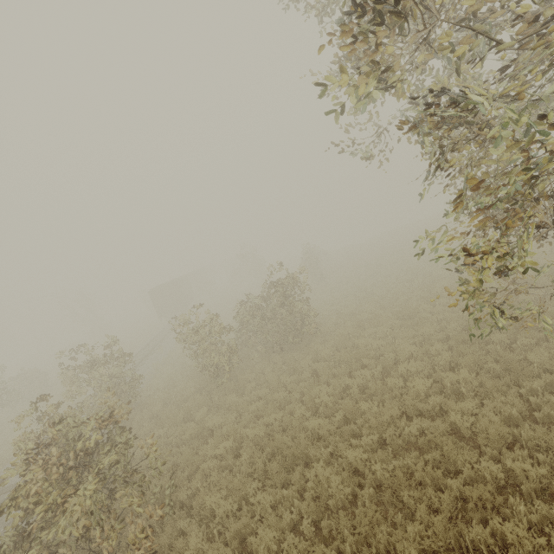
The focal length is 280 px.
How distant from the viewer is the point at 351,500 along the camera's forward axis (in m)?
6.29

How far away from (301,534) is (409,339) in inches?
312

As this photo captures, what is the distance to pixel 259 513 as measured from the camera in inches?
249

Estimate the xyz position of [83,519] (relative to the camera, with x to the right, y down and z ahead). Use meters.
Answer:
(-3.86, 4.85, 5.53)

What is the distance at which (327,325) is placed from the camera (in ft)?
53.4

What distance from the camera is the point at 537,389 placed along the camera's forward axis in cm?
714

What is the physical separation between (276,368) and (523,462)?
30.6ft

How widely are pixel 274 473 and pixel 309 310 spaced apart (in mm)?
8904

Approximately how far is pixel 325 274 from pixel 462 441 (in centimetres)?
2176

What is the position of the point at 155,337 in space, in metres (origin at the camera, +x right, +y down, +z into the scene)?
(-12.81, 6.34, 29.17)

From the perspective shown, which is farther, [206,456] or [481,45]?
[206,456]

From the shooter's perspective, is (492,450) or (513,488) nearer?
(513,488)

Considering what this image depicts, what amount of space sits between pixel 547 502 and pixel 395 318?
942cm

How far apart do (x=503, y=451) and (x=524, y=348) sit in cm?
456

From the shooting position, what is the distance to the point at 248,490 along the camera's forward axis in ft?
23.1

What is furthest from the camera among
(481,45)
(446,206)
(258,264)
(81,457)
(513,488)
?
(446,206)

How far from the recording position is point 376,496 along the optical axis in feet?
20.4

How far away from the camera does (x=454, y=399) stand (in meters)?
8.05

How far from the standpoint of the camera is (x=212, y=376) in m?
13.0

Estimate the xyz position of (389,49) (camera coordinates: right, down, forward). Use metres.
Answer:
(1.12, -2.28, 2.78)

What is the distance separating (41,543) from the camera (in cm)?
569

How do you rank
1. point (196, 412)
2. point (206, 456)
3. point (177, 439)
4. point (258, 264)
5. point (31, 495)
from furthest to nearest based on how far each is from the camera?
point (258, 264) > point (196, 412) > point (177, 439) > point (206, 456) > point (31, 495)
